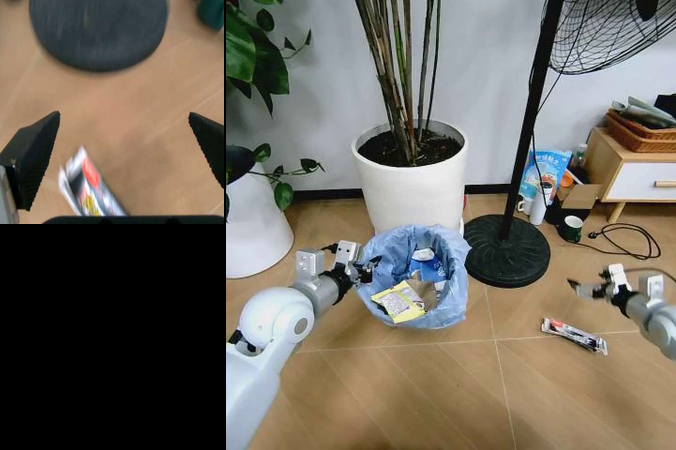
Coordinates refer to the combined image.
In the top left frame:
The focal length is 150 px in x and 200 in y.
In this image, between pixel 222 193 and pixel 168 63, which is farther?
pixel 168 63

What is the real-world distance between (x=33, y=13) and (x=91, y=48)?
0.205 m

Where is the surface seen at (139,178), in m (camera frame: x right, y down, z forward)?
(0.056, 0.102, 0.314)

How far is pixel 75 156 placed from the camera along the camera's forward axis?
32.4 centimetres

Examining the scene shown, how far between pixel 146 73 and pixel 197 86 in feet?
0.438

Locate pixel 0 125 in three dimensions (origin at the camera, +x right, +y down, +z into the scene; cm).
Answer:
(-25.6, 2.4, 34.1)

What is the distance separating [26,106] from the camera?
362 mm

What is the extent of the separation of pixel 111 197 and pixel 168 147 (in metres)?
0.155

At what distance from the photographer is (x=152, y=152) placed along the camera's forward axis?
0.335 metres

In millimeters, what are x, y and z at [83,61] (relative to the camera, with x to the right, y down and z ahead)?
(-71, -96, 383)

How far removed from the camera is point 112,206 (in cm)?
26.6

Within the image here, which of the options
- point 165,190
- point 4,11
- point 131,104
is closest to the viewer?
point 165,190

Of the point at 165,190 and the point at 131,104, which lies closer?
the point at 165,190

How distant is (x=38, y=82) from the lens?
38.7cm

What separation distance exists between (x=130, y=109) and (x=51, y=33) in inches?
10.04

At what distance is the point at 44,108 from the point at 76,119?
0.265 feet

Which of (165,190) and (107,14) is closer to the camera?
(165,190)

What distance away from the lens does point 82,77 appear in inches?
15.73

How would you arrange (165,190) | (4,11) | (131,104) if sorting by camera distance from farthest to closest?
1. (4,11)
2. (131,104)
3. (165,190)

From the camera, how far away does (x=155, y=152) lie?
13.20 inches

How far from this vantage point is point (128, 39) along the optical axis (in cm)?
39.6

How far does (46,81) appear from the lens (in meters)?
0.390

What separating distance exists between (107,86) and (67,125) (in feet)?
0.405
